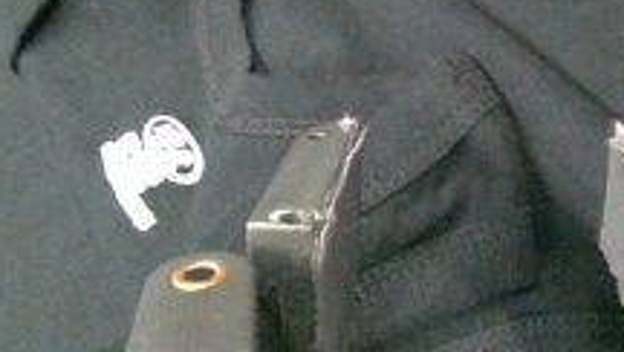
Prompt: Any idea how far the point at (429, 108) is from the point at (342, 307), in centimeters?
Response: Roughly 7.0 cm.

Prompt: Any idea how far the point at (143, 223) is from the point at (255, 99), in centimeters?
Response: Roughly 4.6 cm.

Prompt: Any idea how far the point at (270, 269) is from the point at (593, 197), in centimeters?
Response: Roughly 7.5 cm.

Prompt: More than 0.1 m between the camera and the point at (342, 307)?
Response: No.

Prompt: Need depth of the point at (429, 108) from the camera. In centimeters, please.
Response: Roughly 14.2 cm.

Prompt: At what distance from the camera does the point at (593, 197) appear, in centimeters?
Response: Roughly 11.8 cm.

